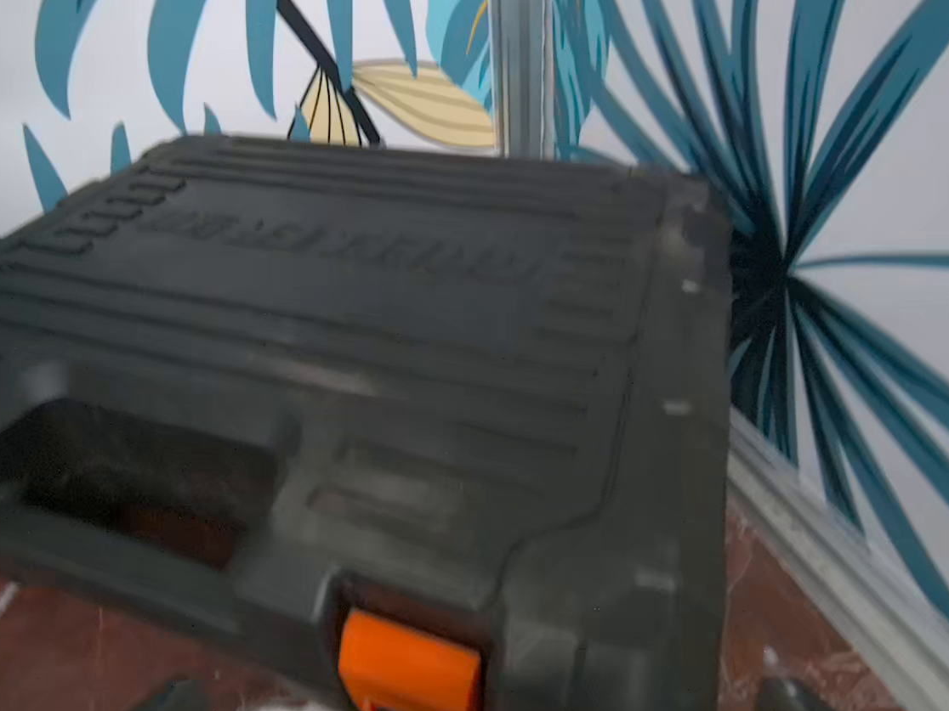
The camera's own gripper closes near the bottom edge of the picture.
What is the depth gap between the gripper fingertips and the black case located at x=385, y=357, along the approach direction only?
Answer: Around 0.125 metres to go.
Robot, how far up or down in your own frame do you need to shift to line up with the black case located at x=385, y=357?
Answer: Target offset 0.002 metres up.
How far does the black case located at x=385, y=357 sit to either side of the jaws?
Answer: 0.034 metres left to line up with the black case located at x=385, y=357.
